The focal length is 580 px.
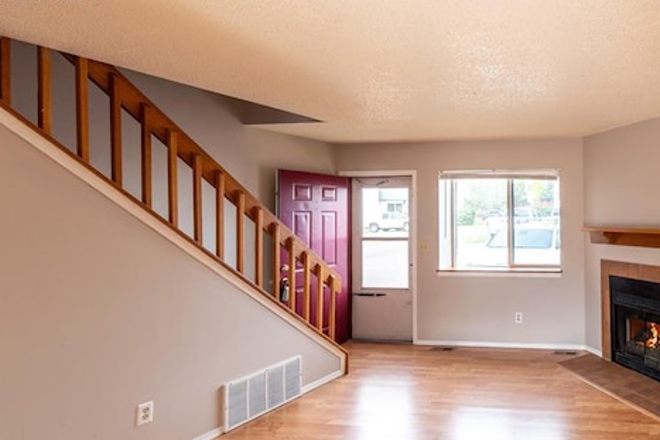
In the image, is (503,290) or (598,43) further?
(503,290)

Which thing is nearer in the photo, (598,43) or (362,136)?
(598,43)

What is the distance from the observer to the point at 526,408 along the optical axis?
13.7 ft

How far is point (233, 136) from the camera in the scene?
17.7ft

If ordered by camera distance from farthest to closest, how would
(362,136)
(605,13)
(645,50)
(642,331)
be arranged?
1. (362,136)
2. (642,331)
3. (645,50)
4. (605,13)

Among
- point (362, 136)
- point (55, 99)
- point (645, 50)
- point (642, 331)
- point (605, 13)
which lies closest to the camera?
point (605, 13)

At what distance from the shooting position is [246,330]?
13.6 feet

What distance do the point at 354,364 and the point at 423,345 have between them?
3.62 ft

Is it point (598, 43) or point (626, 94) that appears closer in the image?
point (598, 43)

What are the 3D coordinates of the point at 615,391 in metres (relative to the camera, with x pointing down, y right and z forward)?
(1.38, 2.31, 4.46)

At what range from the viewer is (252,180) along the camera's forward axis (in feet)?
18.5

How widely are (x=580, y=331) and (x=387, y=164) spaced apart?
9.18 ft

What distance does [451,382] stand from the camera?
4.96 metres

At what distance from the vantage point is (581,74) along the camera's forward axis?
3.38 meters

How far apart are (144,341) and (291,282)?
1.67 meters

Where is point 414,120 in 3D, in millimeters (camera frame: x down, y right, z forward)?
(-854, 739, 5035)

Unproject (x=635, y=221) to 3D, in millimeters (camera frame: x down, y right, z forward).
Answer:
(10, 2744, 5027)

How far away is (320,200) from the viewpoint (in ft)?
20.7

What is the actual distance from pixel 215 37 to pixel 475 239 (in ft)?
14.6

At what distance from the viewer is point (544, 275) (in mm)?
6099

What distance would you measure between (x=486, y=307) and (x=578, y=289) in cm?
100

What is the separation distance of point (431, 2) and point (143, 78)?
280cm

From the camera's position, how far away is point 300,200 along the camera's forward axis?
237 inches
